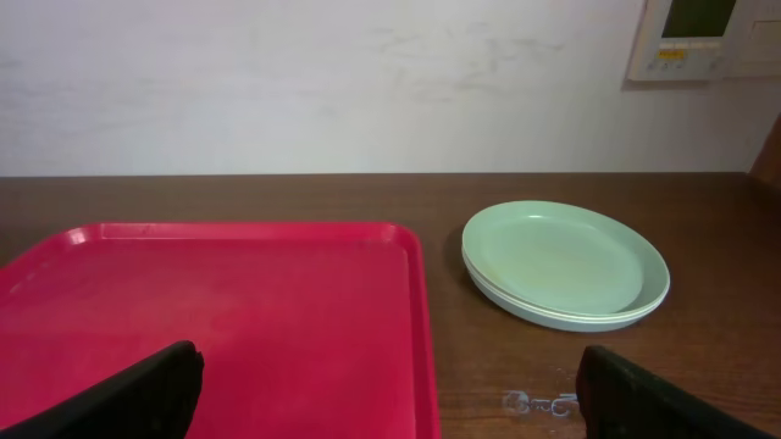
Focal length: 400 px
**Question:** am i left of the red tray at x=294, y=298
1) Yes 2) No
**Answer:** 2

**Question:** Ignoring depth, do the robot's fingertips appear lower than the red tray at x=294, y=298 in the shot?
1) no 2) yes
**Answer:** 2

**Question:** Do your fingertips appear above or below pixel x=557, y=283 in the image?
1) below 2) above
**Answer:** 1

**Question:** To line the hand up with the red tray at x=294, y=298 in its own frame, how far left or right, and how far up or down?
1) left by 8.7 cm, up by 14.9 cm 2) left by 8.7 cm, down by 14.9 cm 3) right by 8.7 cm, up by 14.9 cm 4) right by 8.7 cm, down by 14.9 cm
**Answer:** 2

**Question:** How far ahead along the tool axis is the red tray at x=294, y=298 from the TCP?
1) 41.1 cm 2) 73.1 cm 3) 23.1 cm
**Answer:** 3

